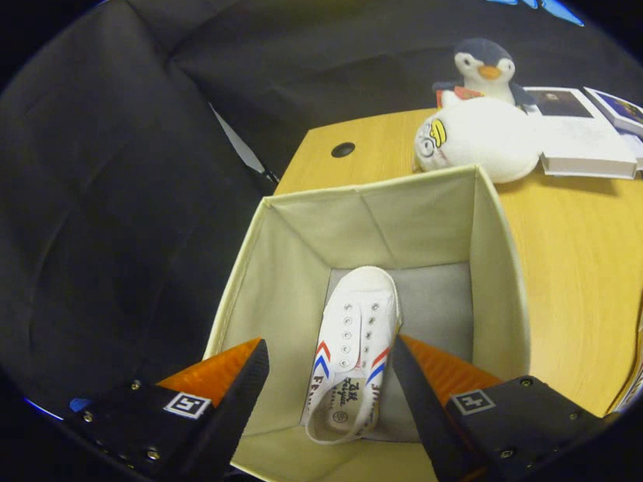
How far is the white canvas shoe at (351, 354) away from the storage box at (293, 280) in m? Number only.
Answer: 0.113
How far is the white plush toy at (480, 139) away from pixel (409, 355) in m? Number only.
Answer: 0.312
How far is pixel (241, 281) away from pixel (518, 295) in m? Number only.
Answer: 0.204
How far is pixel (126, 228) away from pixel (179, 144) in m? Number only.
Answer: 0.325
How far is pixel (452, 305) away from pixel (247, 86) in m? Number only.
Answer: 0.841
